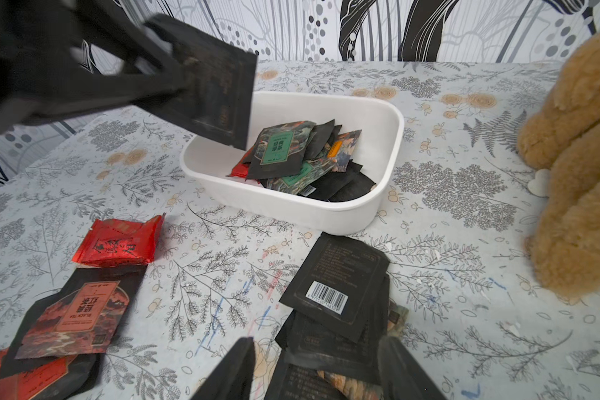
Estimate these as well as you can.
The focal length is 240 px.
need to line up on the white storage box seen at (x=210, y=159), how much each way Left 144 mm, up 7 mm
how much do we shift the wrist sideways to center the fingers on the red sachet seen at (x=119, y=242) Left 222 mm
Still short of the white storage box seen at (x=210, y=159) after the jaws advance 480 mm straight ahead? Return a boolean. False
How much more must the gripper move forward for its fingers to be level with the red sachet seen at (x=119, y=242)? ~161 mm
